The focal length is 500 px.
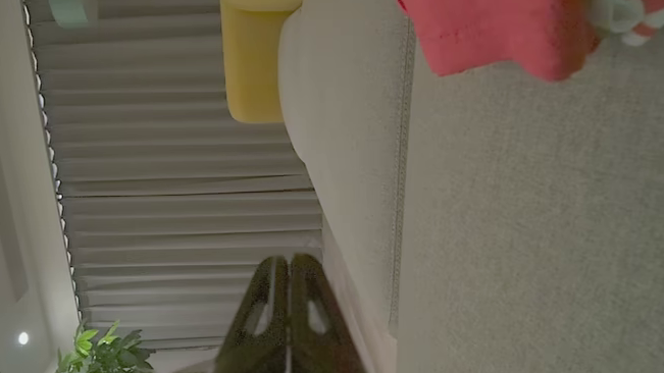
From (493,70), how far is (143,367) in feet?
11.915

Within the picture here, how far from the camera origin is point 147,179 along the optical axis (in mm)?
3714

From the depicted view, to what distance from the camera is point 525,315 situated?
0.210 meters

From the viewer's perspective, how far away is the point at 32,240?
3645mm

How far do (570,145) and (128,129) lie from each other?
3.772m

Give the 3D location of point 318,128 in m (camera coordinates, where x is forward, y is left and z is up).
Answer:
(0.976, 0.027, 0.109)

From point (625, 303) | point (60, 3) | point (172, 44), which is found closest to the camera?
point (625, 303)

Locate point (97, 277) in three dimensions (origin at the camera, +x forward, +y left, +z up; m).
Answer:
(3.866, 1.900, -0.735)

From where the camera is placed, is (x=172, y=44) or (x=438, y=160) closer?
(x=438, y=160)

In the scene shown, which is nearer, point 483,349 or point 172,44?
point 483,349

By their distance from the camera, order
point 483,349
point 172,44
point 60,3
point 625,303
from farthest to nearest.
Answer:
point 172,44, point 60,3, point 483,349, point 625,303

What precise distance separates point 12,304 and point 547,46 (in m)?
4.203

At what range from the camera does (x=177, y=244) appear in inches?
153.20

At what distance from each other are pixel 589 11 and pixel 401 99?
0.438 m

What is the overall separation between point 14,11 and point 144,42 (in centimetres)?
85.1

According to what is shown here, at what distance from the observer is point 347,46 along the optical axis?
731 millimetres

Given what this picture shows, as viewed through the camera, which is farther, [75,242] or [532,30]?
[75,242]

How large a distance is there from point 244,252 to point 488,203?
3854 millimetres

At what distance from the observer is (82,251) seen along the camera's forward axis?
3791mm

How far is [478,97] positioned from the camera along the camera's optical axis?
25.6 cm

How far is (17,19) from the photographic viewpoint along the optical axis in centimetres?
324.3

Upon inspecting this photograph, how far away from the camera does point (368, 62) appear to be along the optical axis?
61.9 cm

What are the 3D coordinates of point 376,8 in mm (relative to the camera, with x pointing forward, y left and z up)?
(594, -49, 200)
